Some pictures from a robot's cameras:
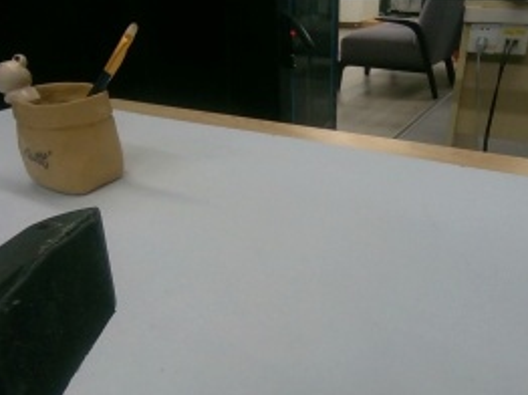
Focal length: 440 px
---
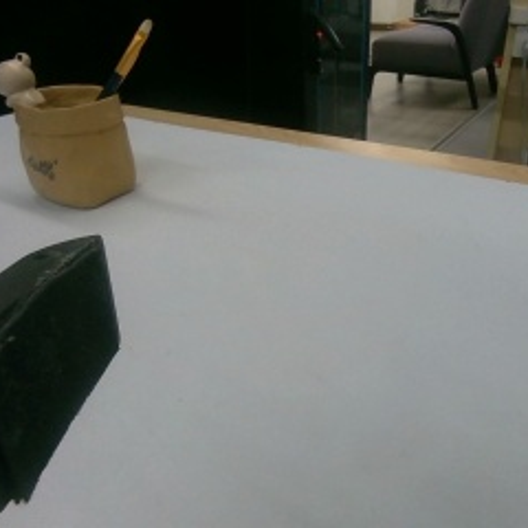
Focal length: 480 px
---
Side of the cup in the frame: left.
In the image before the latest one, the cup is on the left.
